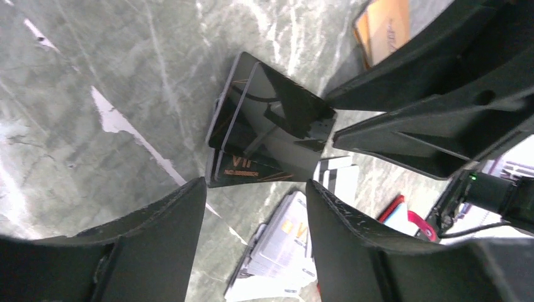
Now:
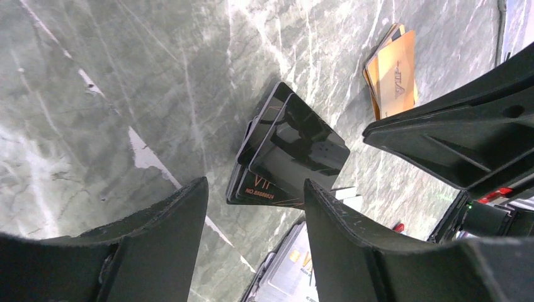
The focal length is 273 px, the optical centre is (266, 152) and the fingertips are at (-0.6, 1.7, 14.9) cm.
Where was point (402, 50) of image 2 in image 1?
[395, 6]
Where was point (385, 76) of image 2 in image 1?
[377, 35]
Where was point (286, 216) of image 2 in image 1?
[277, 186]
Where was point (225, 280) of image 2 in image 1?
[215, 252]
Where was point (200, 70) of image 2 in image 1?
[167, 24]
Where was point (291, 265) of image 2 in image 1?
[284, 236]
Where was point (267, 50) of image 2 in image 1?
[243, 3]
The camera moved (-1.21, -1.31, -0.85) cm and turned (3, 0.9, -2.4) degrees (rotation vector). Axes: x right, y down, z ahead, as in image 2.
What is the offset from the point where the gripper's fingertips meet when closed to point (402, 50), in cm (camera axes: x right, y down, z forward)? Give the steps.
In image 1: (395, 6)
Lens distortion: small
Corrected for the turn = (395, 6) rotated by (-3, -0.9, 2.4) degrees = (392, 30)
Parallax in y = 30 - 50 = -20 px
Pixels from centre = 30 - 152 = -122 px
Depth = (focal length * move down - pixels from centre * move ahead) / parallax = (273 * (-1.31) - (-122) * (-0.85)) / (-20) = (-357.63 - 103.7) / (-20) = -461.33 / (-20) = 23.1 cm
Right of the camera: about 11.7 cm
Down from the camera: about -8.8 cm
From the fingertips = (right, down, depth) - fingertips = (11.7, -8.8, 23.1) - (-0.6, 1.7, 14.9) = (12.3, -10.5, 8.2) cm
Is that point where the fingertips would close? no
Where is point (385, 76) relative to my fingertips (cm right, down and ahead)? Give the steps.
In image 1: (377, 35)
Lens distortion: small
Corrected for the turn = (377, 35) rotated by (-3, -0.9, 2.4) degrees = (374, 57)
Parallax in y = 57 - 76 = -19 px
Pixels from centre = 57 - 152 = -95 px
Depth = (focal length * move down - pixels from centre * move ahead) / parallax = (273 * (-1.31) - (-95) * (-0.85)) / (-19) = (-357.63 - 80.75) / (-19) = -438.38 / (-19) = 23.1 cm
Right of the camera = (x - centre x) * depth / focal length = (385 - 266) * 23.1 / 273 = 10.1 cm
Down from the camera = (y - centre y) * depth / focal length = (76 - 152) * 23.1 / 273 = -6.4 cm
From the fingertips = (right, down, depth) - fingertips = (10.1, -6.4, 23.1) - (-0.6, 1.7, 14.9) = (10.7, -8.1, 8.2) cm
Is that point where the fingertips would close? no
